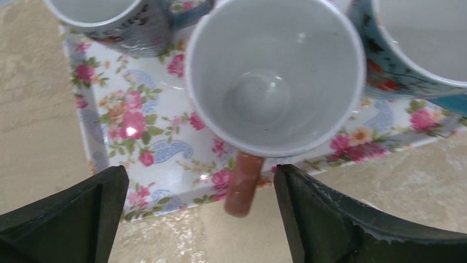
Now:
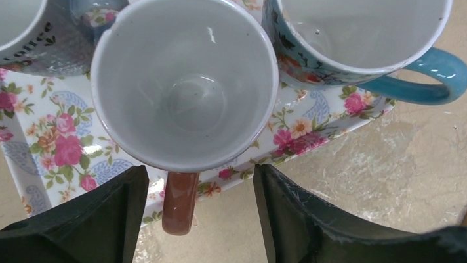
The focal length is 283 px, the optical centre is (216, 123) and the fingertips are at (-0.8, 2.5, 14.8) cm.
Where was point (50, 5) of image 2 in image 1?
out of view
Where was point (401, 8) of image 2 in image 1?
out of view
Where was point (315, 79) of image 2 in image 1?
[394, 87]
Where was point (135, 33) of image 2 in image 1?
[229, 21]
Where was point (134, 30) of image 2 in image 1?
[229, 18]
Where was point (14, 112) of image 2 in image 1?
[90, 83]
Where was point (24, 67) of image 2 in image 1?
[115, 42]
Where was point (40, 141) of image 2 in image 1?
[109, 112]
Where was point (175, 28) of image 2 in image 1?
[261, 21]
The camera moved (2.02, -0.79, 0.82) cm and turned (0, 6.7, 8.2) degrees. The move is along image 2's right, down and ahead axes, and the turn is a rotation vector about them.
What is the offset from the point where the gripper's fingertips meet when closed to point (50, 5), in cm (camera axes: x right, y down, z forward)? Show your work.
In image 1: out of view, so can't triangulate
Estimated depth ≈ 14.4 cm
Right of the camera ≈ -8.6 cm
Down from the camera ≈ -6.0 cm
From the fingertips = (right, down, depth) - fingertips = (-8.6, -6.0, 14.4) - (-0.8, 2.5, 14.8) = (-7.8, -8.5, -0.4) cm
Between the fingers? no
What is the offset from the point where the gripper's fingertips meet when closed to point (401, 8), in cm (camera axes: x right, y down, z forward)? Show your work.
In image 1: out of view, so can't triangulate
Estimated depth ≈ 14.7 cm
Right of the camera = (x - centre x) × depth / focal length = (401 - 216) × 14.7 / 283 = 9.6 cm
Down from the camera = (y - centre y) × depth / focal length = (8 - 123) × 14.7 / 283 = -6.0 cm
From the fingertips = (right, down, depth) - fingertips = (9.6, -6.0, 14.7) - (-0.8, 2.5, 14.8) = (10.4, -8.5, -0.1) cm
Between the fingers? no
